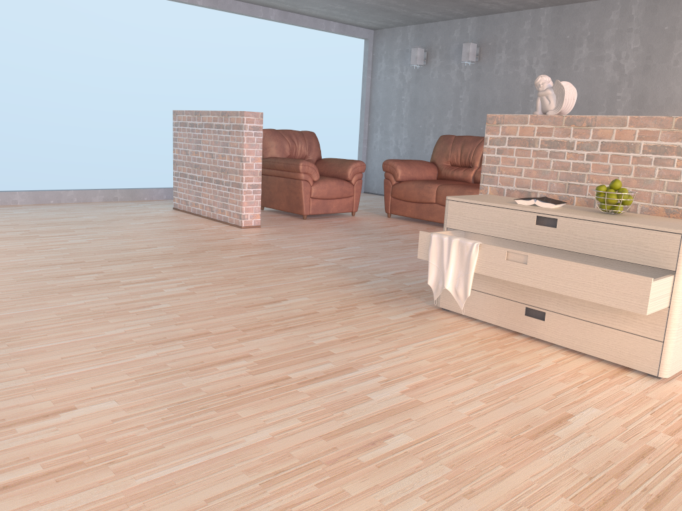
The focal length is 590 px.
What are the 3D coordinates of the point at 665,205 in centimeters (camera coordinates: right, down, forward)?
(148, -23, 270)

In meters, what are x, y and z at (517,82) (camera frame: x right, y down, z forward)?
(2.16, -2.13, 7.24)

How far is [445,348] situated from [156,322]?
52.2 inches

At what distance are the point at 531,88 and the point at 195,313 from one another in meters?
5.66

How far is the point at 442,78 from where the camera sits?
808 centimetres

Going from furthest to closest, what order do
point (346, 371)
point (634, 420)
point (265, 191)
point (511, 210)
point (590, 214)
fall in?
point (265, 191)
point (511, 210)
point (590, 214)
point (346, 371)
point (634, 420)

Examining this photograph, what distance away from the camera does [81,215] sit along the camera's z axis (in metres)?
5.73

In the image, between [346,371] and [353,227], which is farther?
[353,227]

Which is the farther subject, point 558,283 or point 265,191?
point 265,191

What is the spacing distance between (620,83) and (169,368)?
19.5ft

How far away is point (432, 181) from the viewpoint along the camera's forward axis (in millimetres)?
6340

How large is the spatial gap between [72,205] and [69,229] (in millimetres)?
1564

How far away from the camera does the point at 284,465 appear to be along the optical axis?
5.33ft

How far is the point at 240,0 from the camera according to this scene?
740cm

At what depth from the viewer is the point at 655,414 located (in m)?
2.06

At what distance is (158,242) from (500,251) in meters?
2.92

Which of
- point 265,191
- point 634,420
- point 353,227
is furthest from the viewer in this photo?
point 265,191

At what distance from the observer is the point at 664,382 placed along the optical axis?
7.72ft

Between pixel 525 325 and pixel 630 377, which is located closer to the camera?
pixel 630 377

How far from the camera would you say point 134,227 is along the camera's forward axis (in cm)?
519

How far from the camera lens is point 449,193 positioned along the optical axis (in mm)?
5976

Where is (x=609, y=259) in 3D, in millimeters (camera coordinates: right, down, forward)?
(1181, 19, 2602)

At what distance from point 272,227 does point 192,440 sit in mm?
3943
